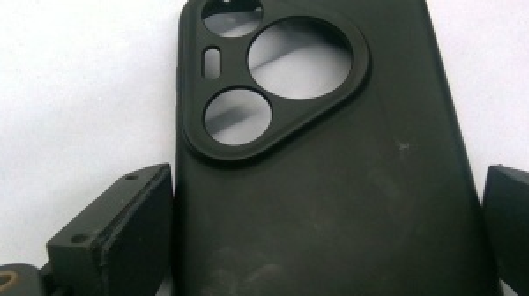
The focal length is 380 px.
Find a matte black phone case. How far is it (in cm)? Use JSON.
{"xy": [337, 295], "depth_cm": 7.9}
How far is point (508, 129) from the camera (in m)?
0.113
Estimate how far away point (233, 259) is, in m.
0.082
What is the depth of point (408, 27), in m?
0.101
